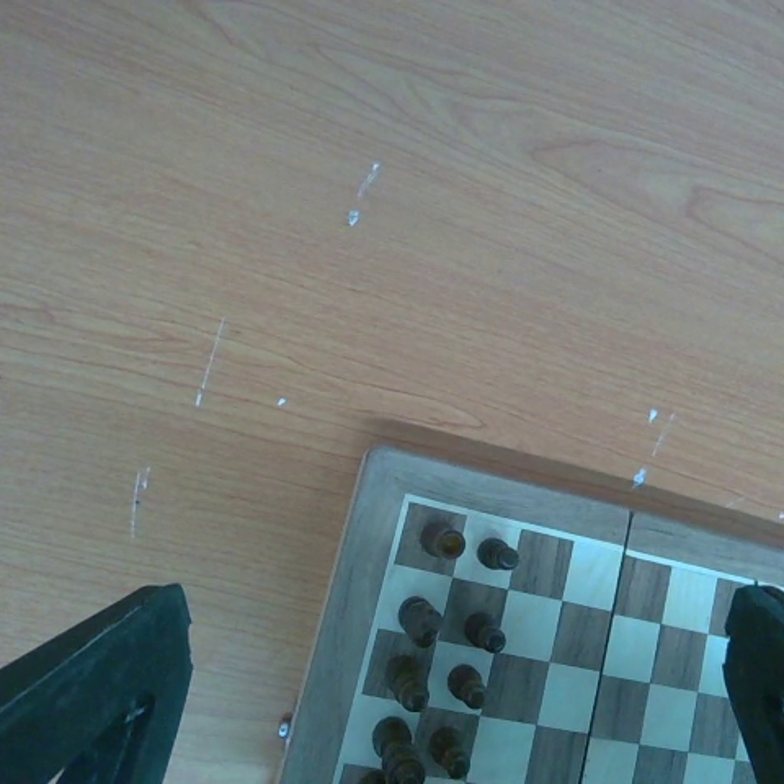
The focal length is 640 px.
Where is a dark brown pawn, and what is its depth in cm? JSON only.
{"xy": [466, 685], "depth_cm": 29.9}
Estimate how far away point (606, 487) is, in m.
0.365
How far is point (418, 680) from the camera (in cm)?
29.2
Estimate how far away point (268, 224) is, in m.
0.336
